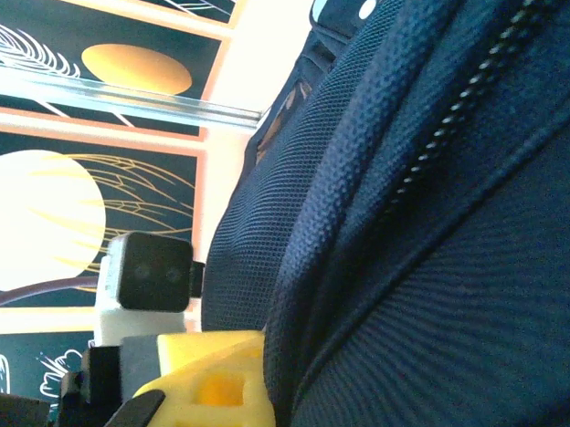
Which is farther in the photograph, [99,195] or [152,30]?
[99,195]

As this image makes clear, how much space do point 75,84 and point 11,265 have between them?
34.1 centimetres

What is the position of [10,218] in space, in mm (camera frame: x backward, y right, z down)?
(-630, -482, 9)

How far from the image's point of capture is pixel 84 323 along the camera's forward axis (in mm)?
649

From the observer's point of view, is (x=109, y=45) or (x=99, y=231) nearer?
(x=109, y=45)

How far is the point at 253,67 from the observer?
59.6 centimetres

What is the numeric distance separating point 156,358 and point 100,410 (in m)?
0.05

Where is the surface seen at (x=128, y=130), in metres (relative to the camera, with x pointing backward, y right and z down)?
(-0.713, -0.309, -0.163)

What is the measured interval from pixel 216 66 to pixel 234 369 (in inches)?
23.93

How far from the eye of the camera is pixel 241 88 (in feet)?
2.19

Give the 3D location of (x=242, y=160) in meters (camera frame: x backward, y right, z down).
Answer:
(-0.783, -0.092, -0.115)

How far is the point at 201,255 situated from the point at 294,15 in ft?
1.55

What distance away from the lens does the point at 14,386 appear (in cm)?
60.2

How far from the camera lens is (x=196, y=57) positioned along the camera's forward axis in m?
0.58

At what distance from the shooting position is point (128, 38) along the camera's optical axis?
53.8 centimetres

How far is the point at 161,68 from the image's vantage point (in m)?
0.62

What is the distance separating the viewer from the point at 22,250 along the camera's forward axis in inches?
24.83

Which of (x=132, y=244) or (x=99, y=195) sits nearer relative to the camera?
(x=132, y=244)

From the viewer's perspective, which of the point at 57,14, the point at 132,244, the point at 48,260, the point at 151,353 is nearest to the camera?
the point at 151,353

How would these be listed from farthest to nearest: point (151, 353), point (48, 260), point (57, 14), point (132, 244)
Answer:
point (48, 260) → point (57, 14) → point (132, 244) → point (151, 353)

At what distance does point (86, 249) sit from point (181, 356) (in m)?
0.64

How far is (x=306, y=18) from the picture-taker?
469 millimetres

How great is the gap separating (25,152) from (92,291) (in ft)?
0.91
